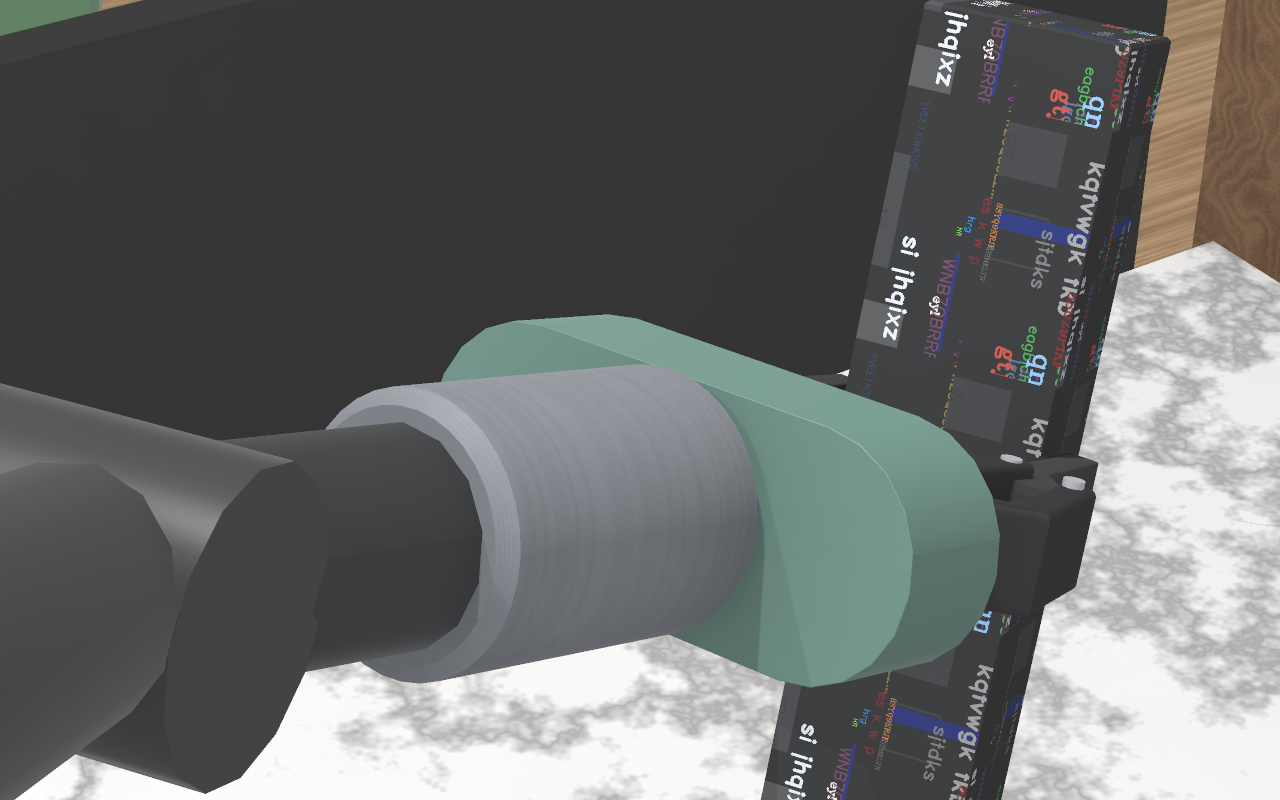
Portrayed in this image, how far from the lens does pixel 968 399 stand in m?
0.661

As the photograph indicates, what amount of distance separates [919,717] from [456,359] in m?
0.132

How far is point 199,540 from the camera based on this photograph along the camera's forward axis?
458 millimetres

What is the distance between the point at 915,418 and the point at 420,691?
51.0cm

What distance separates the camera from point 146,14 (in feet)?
3.551

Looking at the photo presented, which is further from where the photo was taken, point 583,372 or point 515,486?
point 583,372

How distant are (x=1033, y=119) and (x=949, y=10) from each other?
0.094ft

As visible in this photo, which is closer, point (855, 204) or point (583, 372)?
point (583, 372)

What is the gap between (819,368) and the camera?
134.8cm

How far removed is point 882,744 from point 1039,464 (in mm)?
74

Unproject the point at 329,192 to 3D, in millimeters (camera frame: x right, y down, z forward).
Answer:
(-114, -76, 1152)

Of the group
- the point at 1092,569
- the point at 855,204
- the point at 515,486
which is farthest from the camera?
the point at 855,204

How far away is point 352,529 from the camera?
19.92 inches

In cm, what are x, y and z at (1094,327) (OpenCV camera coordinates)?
(9.8, -1.6, 67.5)

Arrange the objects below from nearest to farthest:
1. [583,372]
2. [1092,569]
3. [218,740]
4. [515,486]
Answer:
[218,740], [515,486], [583,372], [1092,569]

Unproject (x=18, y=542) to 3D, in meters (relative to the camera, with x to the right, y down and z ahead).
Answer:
(-0.077, 0.018, 0.390)

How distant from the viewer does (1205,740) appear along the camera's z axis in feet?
3.503

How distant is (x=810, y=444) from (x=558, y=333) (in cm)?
6.3

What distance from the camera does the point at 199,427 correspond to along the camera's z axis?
117.0 cm

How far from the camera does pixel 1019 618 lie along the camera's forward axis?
68.0cm

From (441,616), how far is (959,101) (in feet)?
0.615

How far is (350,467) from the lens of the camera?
51.4 cm
